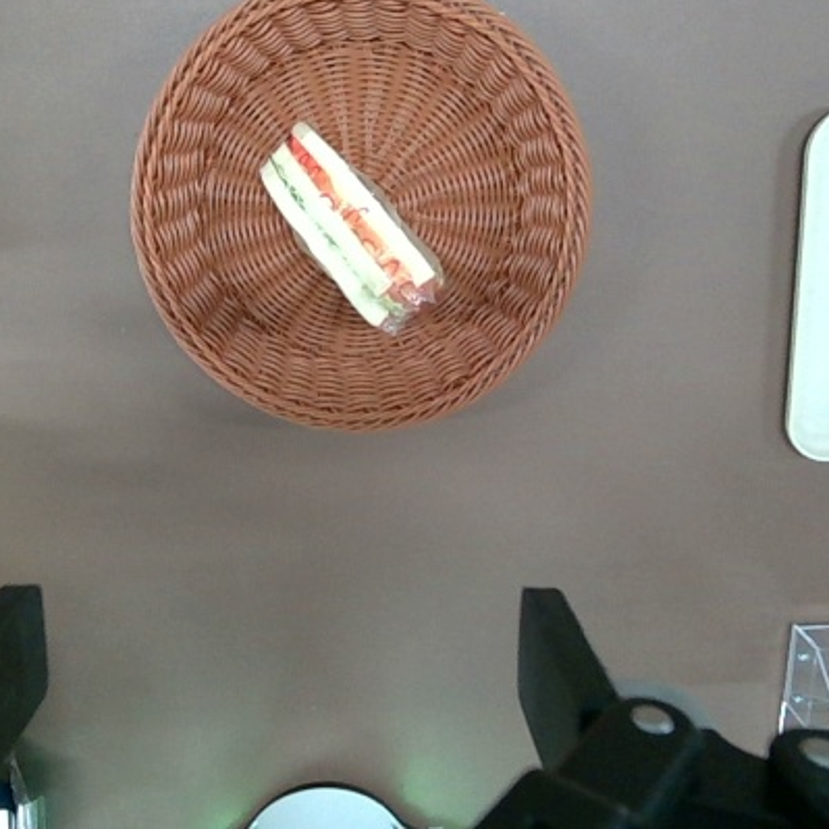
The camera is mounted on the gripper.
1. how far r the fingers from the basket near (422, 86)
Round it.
43 centimetres from the fingertips.
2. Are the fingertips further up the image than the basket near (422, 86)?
No.
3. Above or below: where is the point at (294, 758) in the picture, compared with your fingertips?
In the picture, the point at (294, 758) is below the fingertips.
